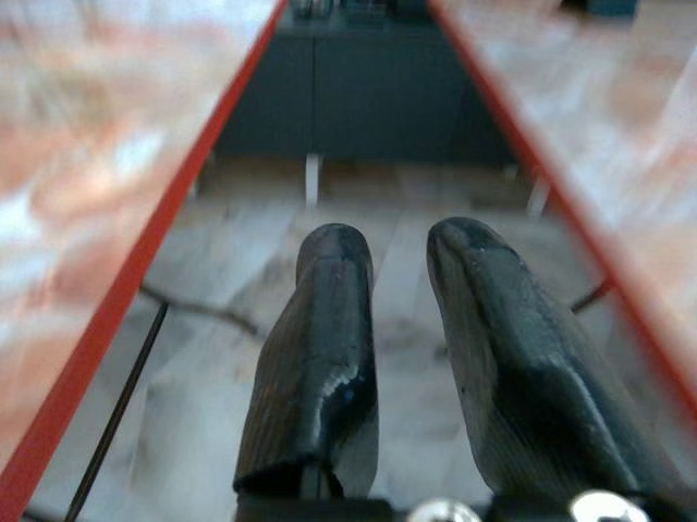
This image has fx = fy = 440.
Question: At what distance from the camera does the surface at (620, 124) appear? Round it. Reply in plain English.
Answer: That's 0.36 metres.

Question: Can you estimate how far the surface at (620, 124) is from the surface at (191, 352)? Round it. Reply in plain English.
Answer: That's roughly 0.95 metres.

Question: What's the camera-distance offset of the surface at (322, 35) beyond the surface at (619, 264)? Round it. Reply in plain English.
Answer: Estimated 0.77 metres.

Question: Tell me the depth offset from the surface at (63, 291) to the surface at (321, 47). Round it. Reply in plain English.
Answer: 0.84 metres behind.

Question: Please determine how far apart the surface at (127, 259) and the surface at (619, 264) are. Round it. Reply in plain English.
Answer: Around 0.24 metres.

